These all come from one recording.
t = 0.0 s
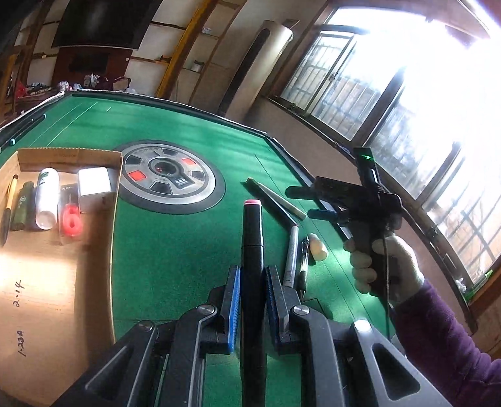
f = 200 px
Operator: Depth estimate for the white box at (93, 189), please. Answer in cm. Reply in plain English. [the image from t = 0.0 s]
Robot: Seen from the camera, the white box at (93, 189) lies at a depth of 18.6 cm.
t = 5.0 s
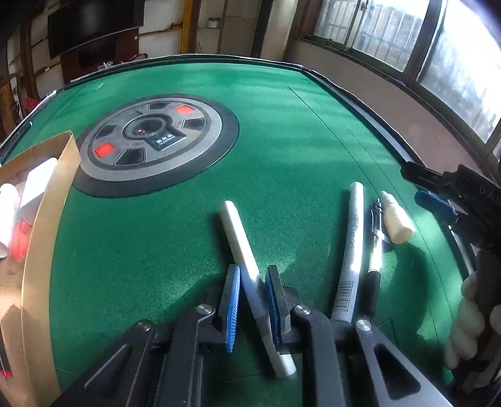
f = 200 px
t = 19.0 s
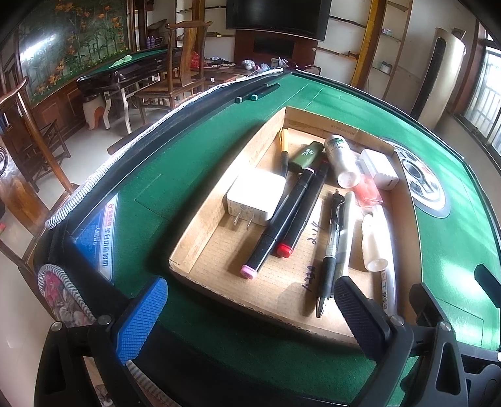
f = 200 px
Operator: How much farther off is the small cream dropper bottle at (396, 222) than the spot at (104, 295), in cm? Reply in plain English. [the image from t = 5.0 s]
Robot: The front-to-back separation from the spot at (104, 295) back to the small cream dropper bottle at (396, 222) is 5.7 cm.
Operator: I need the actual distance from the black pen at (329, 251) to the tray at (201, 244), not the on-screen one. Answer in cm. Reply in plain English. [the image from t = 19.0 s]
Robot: The straight-line distance between the black pen at (329, 251) and the tray at (201, 244) is 11.3 cm.
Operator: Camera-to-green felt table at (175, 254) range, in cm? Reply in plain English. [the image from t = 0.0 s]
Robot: The green felt table at (175, 254) is at a depth of 21.8 cm.
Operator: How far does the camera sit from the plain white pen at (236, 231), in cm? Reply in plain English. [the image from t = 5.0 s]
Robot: The camera sees the plain white pen at (236, 231) at a depth of 13.9 cm.
